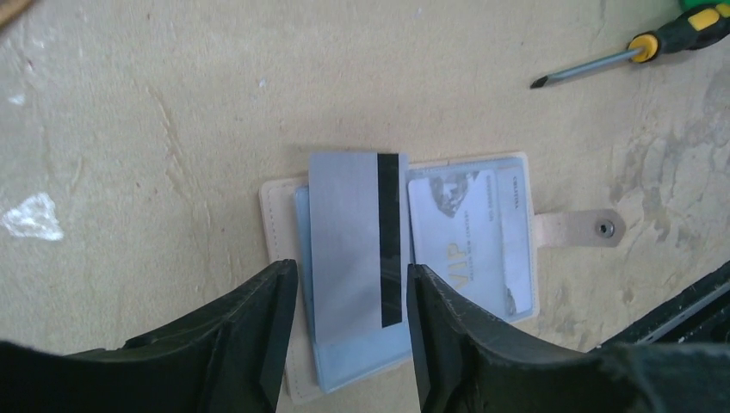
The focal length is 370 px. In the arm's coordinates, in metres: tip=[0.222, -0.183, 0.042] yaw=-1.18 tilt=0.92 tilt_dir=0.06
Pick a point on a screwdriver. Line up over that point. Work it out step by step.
Screwdriver: at (701, 27)
Going straight down, the gripper lands at: (330, 262)
Offset right in the picture ≈ 0.260 m
Offset up in the picture ≈ 0.153 m
Picture right, in the arm's axes = (cos(yaw), sin(yaw)) = (cos(-1.18), sin(-1.18)) = (0.381, -0.925)
Picture up, in the arm's axes = (-sin(yaw), cos(yaw)) = (0.925, 0.381)
Move = offset right * picture right + offset up * picture up = 0.260 * (0.381, -0.925) + 0.153 * (0.925, 0.381) = (0.241, -0.182) m
Target = tip + move = (0.222, -0.183) + (0.241, -0.182) = (0.463, -0.365) m
Length of the move = sqrt(0.241^2 + (-0.182)^2) = 0.302 m
Lined up before the move (within 0.02 m)? 0.302 >= 0.02, so no
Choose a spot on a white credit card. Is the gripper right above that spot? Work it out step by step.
White credit card: at (467, 197)
Going straight down, the gripper lands at: (330, 262)
Offset right in the picture ≈ 0.074 m
Offset up in the picture ≈ 0.031 m
Picture right, in the arm's axes = (cos(yaw), sin(yaw)) = (cos(-1.18), sin(-1.18)) = (0.381, -0.925)
Picture up, in the arm's axes = (-sin(yaw), cos(yaw)) = (0.925, 0.381)
Move = offset right * picture right + offset up * picture up = 0.074 * (0.381, -0.925) + 0.031 * (0.925, 0.381) = (0.057, -0.057) m
Target = tip + move = (0.222, -0.183) + (0.057, -0.057) = (0.279, -0.240) m
Length of the move = sqrt(0.057^2 + (-0.057)^2) = 0.081 m
Lined up (within 0.02 m)? 0.081 >= 0.02, so no
